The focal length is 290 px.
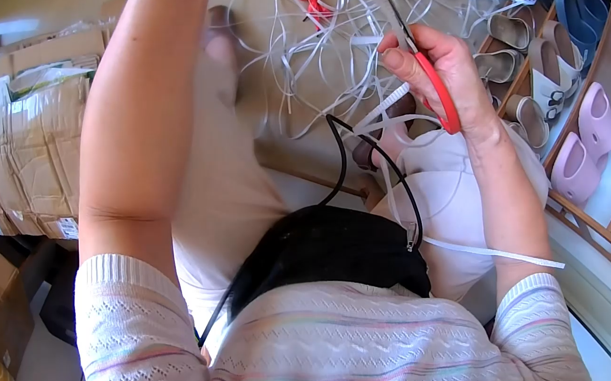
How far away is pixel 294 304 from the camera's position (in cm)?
21.7

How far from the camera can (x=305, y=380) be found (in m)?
0.155

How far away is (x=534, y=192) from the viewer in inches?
9.39

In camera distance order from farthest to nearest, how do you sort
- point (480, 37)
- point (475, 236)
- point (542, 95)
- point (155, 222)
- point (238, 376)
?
point (480, 37)
point (542, 95)
point (475, 236)
point (155, 222)
point (238, 376)

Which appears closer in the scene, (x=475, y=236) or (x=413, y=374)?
(x=413, y=374)

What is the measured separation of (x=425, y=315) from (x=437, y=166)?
270 millimetres

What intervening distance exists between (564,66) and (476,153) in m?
0.510

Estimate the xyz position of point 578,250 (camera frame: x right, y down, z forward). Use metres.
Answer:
(0.572, 0.149, 0.405)

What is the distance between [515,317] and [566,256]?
1.339ft

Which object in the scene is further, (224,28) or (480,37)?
(480,37)

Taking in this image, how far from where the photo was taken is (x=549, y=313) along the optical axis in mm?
183

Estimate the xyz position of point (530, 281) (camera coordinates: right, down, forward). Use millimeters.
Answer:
(229, 103, 225)

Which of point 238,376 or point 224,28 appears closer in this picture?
point 238,376

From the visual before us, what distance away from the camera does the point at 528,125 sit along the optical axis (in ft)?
1.640

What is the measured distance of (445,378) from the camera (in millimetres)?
165

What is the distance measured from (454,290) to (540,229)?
0.159 meters

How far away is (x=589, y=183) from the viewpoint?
0.354 metres

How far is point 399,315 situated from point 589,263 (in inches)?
21.10

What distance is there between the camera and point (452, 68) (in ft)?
0.659

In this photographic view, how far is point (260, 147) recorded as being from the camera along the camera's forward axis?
0.708 meters

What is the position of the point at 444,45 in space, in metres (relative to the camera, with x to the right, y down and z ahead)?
(0.114, -0.119, 0.197)

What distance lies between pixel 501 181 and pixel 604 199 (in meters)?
0.570

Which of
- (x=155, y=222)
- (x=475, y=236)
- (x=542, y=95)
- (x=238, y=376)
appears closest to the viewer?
(x=238, y=376)
